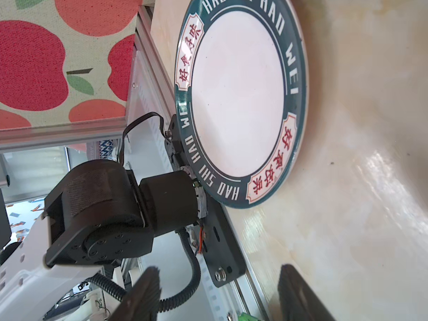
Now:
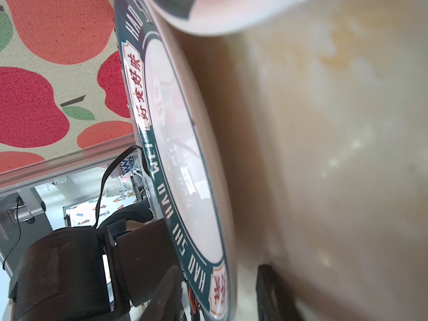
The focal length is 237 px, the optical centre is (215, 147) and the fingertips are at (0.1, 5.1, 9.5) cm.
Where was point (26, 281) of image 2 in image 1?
[81, 188]
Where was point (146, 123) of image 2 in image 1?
[186, 84]
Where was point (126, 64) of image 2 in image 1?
[184, 33]
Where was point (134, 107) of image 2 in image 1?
[177, 70]
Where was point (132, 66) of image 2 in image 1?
[189, 35]
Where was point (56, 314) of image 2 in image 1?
[111, 214]
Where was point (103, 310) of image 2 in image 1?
[141, 223]
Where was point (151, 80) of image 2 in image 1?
[207, 46]
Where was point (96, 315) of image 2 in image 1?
[135, 226]
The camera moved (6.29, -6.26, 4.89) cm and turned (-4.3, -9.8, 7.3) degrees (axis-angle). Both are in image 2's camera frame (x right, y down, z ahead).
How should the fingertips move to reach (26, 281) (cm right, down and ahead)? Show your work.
Match in image 1: (81, 188)
Lens distortion: small
Corrected for the turn = (81, 188) rotated by (4.3, 9.8, -7.3) degrees = (136, 180)
Shift in x = 136 − 26 = 110 px
Pixels from centre = 136 − 215 = -79 px
Depth = (focal length × move right − pixels from centre × move ahead) / shift = (237 × 6.29 − (-79) × 4.89) / 110 = (1490.73 − (-386.31)) / 110 = 1877.04 / 110 = 17.1 cm
Right of the camera ≈ -13.7 cm
Down from the camera ≈ 9.1 cm
From the fingertips = (right, down, depth) − fingertips = (-13.7, 9.1, 17.1) − (0.1, 5.1, 9.5) = (-13.8, 4.0, 7.6) cm
Between the fingers? no
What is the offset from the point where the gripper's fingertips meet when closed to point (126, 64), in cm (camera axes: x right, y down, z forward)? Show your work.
Match in image 1: (184, 33)
Lens distortion: small
Corrected for the turn = (184, 33) rotated by (4.3, 9.8, -7.3) degrees = (208, 14)
Shift in x = 208 − 126 = 82 px
Pixels from centre = 208 − 215 = -7 px
Depth = (focal length × move right − pixels from centre × move ahead) / shift = (237 × 6.29 − (-7) × 4.89) / 82 = (1490.73 − (-34.23)) / 82 = 1524.96 / 82 = 18.6 cm
Right of the camera ≈ -7.0 cm
Down from the camera ≈ -6.0 cm
From the fingertips = (right, down, depth) − fingertips = (-7.0, -6.0, 18.6) − (0.1, 5.1, 9.5) = (-7.1, -11.1, 9.1) cm
Between the fingers? no
